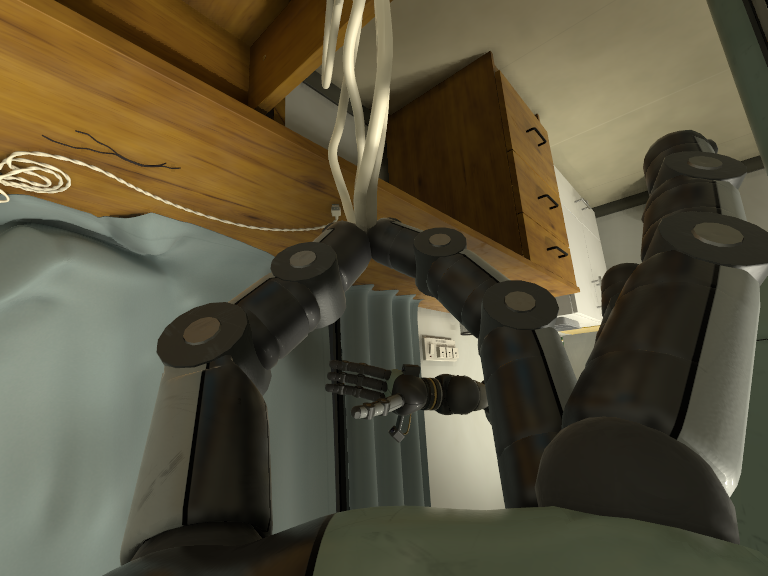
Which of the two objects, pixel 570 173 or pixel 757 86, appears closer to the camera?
pixel 757 86

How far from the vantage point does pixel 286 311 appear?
0.100 metres

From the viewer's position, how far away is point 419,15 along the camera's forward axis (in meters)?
1.132

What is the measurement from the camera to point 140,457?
662 mm

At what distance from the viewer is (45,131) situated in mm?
429

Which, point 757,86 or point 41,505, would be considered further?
point 41,505

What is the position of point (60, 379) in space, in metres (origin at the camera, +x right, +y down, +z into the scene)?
(-0.494, 0.140, 0.586)

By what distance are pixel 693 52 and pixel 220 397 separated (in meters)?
1.855

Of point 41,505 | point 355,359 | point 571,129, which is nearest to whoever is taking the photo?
point 41,505

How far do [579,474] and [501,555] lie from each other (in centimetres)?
1.4

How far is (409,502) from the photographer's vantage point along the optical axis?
112.6 cm

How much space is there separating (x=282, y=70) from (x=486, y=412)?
68.1 centimetres

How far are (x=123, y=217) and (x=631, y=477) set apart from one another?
0.764 meters

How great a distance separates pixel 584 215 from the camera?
2.095 meters

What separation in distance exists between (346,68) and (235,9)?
439 millimetres

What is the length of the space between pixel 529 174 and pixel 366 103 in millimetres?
675

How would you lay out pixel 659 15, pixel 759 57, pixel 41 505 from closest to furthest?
pixel 759 57 < pixel 41 505 < pixel 659 15

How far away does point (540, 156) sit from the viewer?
138.5 cm

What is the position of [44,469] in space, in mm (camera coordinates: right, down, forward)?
(-487, 260, 550)

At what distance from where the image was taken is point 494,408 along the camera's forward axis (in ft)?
0.253

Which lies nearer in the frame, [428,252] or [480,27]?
[428,252]

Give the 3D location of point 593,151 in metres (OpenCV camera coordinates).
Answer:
(1.017, -0.663, 1.863)

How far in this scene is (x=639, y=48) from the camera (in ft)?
4.235
